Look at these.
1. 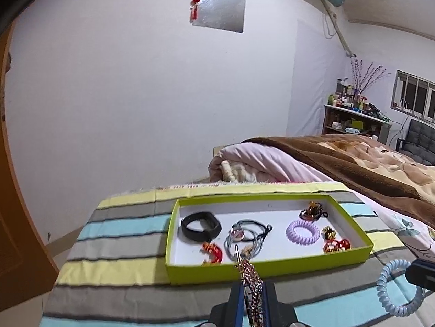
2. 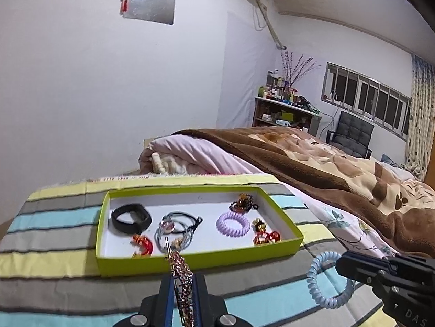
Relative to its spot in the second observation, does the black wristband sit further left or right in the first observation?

right

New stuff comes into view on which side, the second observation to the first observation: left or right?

left

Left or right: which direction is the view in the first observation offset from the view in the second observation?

left

